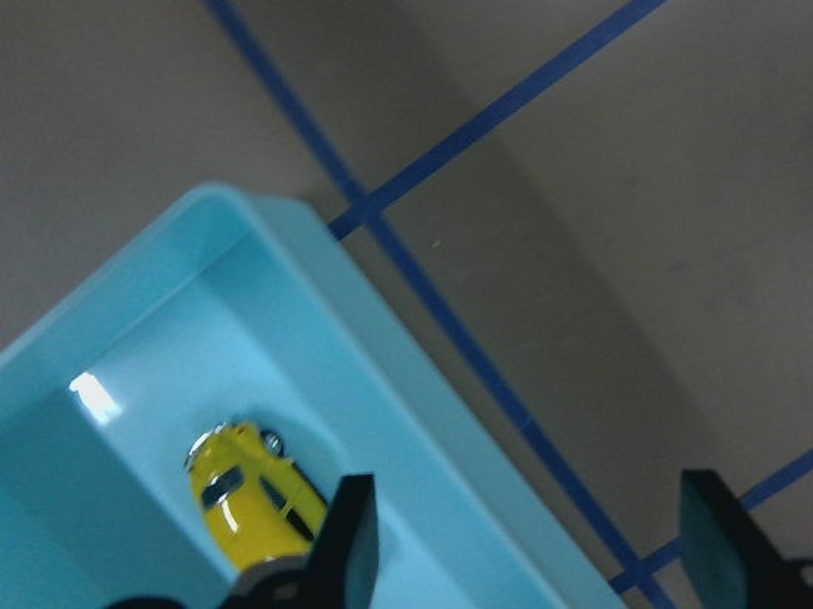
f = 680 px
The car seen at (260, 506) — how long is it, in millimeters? 74
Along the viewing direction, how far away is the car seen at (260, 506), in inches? 12.5
